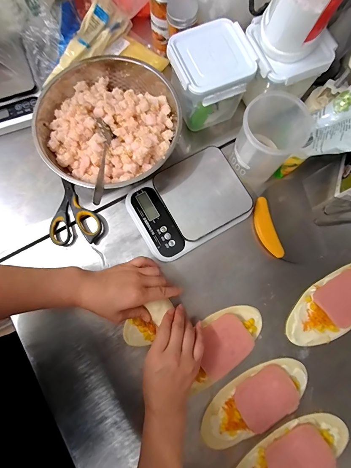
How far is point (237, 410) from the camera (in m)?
0.413
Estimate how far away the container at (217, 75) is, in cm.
46.7
